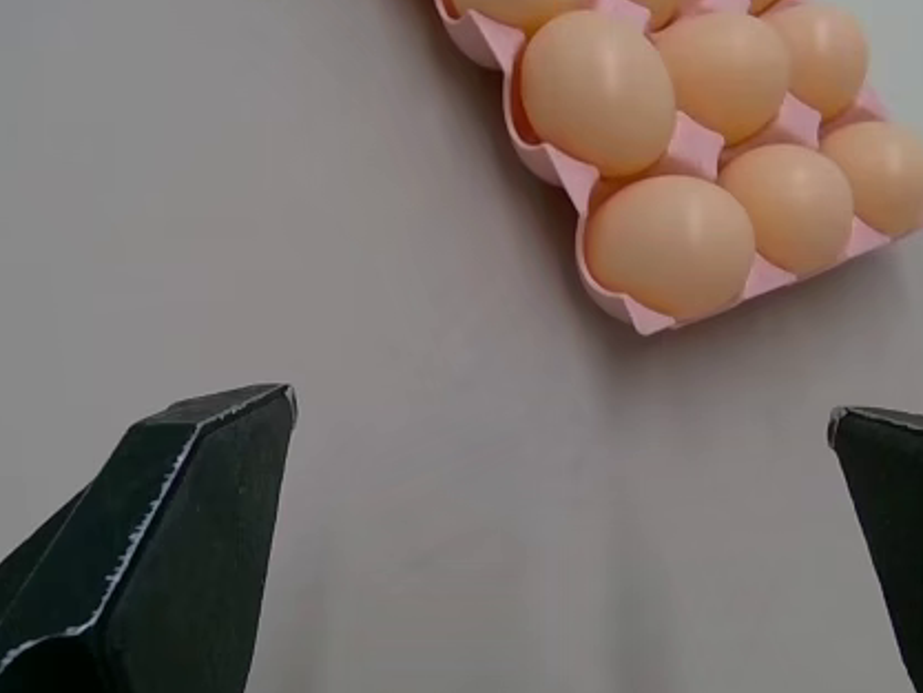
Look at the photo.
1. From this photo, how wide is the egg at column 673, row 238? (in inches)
1.7 in
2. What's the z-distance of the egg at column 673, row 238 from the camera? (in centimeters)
22.2 cm
